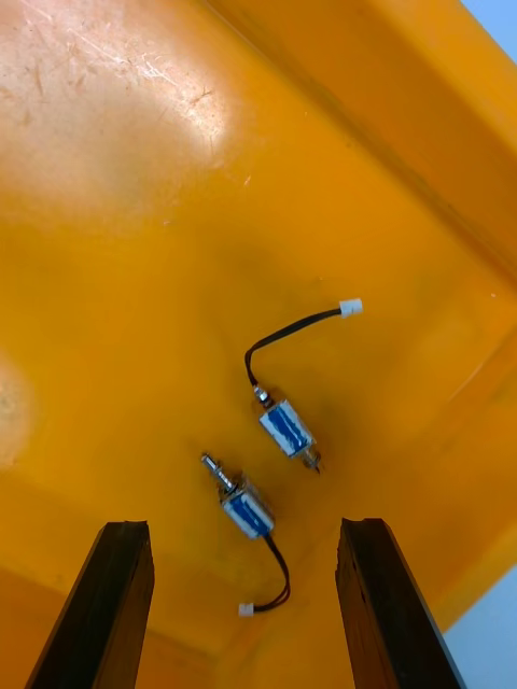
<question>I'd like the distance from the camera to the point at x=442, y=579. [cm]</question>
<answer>17.3 cm.</answer>
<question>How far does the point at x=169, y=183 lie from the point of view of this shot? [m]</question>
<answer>0.172 m.</answer>
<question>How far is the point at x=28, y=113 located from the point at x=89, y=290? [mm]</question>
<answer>70 mm.</answer>
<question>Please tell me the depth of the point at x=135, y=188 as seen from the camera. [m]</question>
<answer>0.171 m.</answer>
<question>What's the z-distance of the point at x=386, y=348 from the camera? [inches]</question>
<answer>8.1 in.</answer>
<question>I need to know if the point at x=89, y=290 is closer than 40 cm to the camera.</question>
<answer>Yes.</answer>
